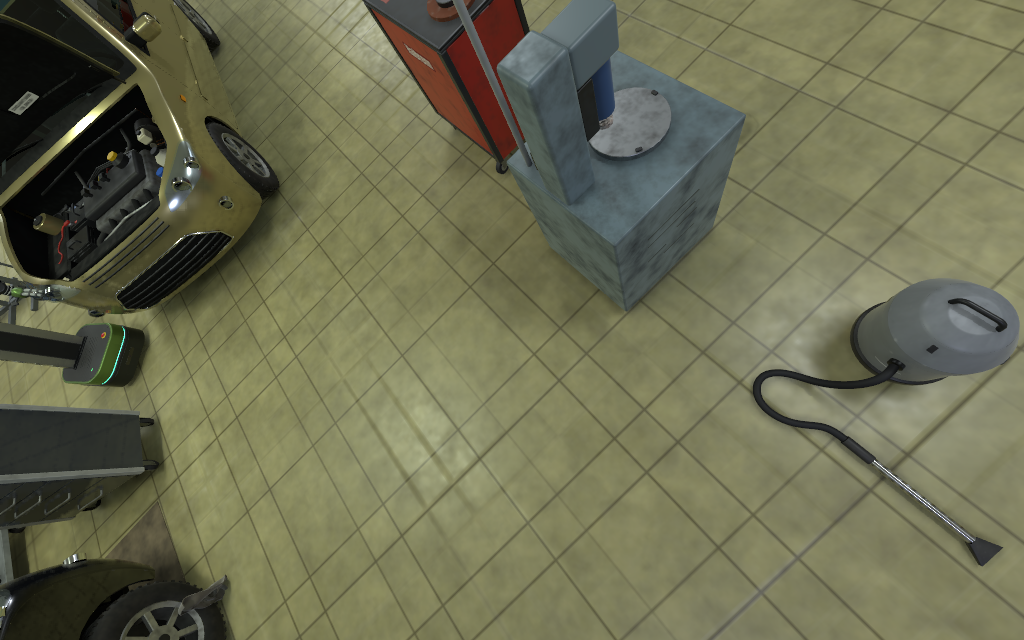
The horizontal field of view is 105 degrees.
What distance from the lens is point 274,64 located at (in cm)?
381.3

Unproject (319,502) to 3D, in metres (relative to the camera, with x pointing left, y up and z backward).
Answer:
(1.147, -1.087, -2.359)

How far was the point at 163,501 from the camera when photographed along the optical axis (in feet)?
9.02

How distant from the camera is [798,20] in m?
2.23

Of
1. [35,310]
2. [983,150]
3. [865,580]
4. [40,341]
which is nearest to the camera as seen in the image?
[865,580]

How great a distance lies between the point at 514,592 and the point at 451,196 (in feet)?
7.59

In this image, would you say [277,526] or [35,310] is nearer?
[277,526]

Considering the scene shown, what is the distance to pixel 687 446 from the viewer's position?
1.83 meters

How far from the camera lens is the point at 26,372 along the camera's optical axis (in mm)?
3721

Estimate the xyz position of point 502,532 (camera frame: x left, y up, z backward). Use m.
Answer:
(0.048, -1.065, -1.984)

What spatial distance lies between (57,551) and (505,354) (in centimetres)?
374.2

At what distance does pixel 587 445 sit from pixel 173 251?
114.87 inches

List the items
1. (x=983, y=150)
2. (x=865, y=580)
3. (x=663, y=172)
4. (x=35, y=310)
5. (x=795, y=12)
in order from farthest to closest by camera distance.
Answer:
1. (x=35, y=310)
2. (x=795, y=12)
3. (x=983, y=150)
4. (x=865, y=580)
5. (x=663, y=172)

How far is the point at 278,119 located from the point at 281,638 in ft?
12.79

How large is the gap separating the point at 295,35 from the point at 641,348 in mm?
4395

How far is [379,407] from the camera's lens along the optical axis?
240.6 cm

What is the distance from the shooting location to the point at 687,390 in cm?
189.3

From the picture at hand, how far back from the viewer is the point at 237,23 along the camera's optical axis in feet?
13.99

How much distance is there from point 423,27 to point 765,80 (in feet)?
6.07

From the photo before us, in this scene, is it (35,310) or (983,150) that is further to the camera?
(35,310)

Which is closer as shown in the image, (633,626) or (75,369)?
(633,626)

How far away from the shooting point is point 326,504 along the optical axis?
7.678 feet

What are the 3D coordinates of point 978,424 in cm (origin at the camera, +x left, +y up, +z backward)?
(-181.0, -40.5, -153.6)
